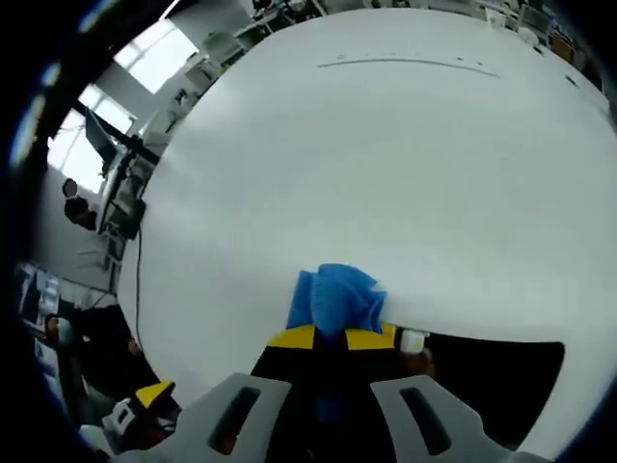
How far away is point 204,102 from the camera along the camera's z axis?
421 mm

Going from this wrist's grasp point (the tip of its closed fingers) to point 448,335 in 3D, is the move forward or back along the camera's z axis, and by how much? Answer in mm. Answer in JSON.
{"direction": "back", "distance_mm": 26}

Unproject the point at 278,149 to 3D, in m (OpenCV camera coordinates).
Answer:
(-0.050, -0.099, 0.213)

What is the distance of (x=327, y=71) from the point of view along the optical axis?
0.803 feet

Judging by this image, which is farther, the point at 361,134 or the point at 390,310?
the point at 361,134

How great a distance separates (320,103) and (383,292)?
0.228 metres

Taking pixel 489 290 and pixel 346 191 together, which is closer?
pixel 489 290

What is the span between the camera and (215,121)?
32.2 cm

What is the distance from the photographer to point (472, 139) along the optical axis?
136 mm

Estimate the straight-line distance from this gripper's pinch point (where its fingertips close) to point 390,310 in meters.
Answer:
0.036

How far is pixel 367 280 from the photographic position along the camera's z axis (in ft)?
0.386

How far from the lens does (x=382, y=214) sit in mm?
149

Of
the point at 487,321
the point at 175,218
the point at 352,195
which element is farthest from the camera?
the point at 175,218

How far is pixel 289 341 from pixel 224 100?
49.7cm

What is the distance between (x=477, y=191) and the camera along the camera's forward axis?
125 mm

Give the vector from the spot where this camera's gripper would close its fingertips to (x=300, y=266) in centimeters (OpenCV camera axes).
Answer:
(-2.8, -3.1, 3.2)

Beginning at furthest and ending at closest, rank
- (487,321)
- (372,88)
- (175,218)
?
(175,218)
(372,88)
(487,321)

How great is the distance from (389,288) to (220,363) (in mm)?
178

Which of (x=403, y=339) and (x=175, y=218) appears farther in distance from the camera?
(x=175, y=218)

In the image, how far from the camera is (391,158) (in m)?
0.160

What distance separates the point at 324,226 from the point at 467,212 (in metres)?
0.115

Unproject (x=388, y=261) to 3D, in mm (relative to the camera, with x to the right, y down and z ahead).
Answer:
(47, 18, 137)

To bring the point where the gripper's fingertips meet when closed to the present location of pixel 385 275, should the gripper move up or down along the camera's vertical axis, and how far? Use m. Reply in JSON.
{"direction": "up", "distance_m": 0.028}

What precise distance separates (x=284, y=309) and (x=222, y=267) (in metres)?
0.086

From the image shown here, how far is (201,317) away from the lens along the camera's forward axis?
0.596 ft

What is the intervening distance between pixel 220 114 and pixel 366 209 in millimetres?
378

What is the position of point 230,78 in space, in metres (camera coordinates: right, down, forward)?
(-0.268, -0.462, 0.420)
